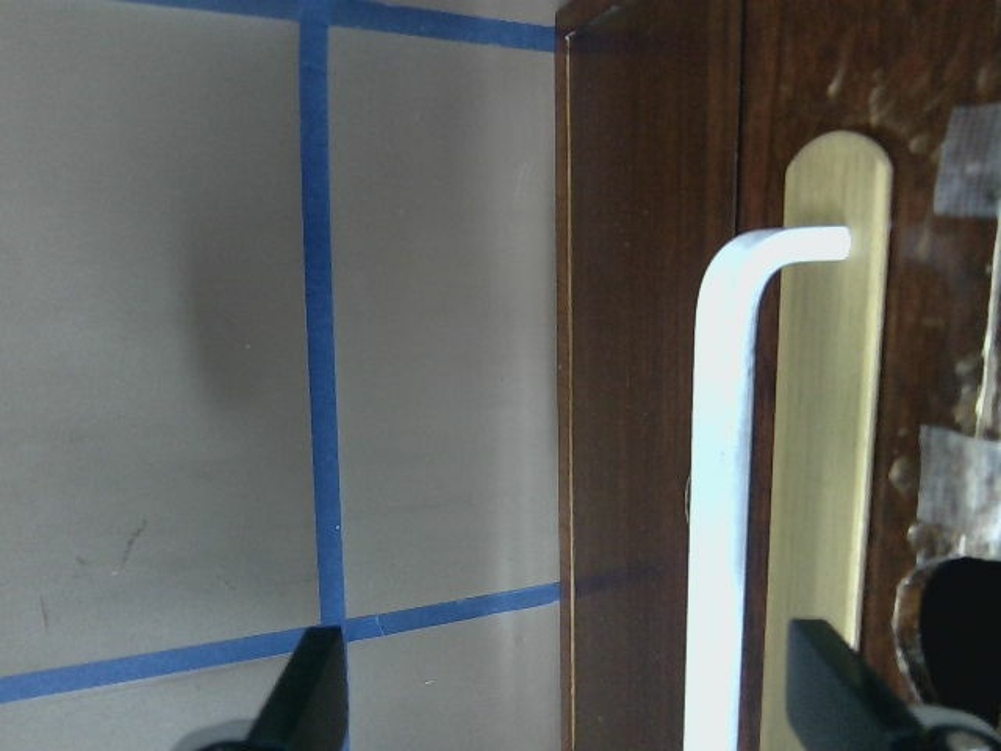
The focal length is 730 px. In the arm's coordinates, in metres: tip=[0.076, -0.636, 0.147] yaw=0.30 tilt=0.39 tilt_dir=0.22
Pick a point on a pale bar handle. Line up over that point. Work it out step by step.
Pale bar handle: pixel (724, 470)
Spot straight below the gripper: (399, 472)
Error right in the image ≈ 0.037 m
Error up in the image ≈ 0.036 m
Image right, in the arm's axes = (cos(yaw), sin(yaw)) = (cos(0.30), sin(0.30)) = (0.955, 0.296)
Image up, in the arm's axes = (-sin(yaw), cos(yaw)) = (-0.296, 0.955)
Move = error right × image right + error up × image up = 0.037 × (0.955, 0.296) + 0.036 × (-0.296, 0.955) = (0.025, 0.045) m
New position = tip + move = (0.076, -0.636) + (0.025, 0.045) = (0.101, -0.591) m
Distance to move = √(0.025² + 0.045²) = 0.051 m
Already lined up (within 0.02 m)? 0.051 ≥ 0.02, so no
